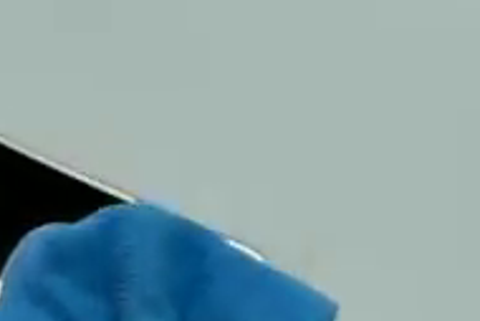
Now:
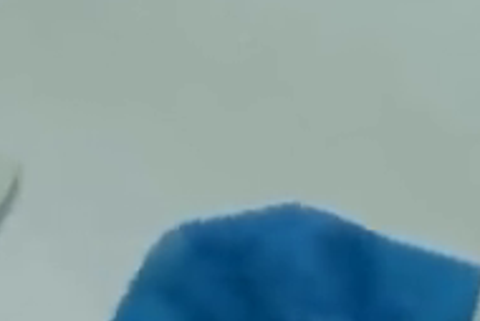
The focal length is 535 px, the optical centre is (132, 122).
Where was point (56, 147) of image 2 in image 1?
[325, 246]
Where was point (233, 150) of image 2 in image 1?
out of view
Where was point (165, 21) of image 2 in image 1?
[392, 94]
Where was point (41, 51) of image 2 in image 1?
[273, 125]
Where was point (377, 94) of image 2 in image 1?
out of view
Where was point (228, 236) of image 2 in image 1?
moved
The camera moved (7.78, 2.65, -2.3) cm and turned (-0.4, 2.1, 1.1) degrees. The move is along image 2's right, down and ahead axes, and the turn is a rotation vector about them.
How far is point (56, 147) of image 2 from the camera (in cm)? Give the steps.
Same point in image 1: (325, 246)
Lens distortion: too large to triangulate
Depth ~ 17.5 cm
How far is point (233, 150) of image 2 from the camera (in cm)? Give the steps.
Same point in image 1: out of view, so can't triangulate
Depth ~ 16.9 cm
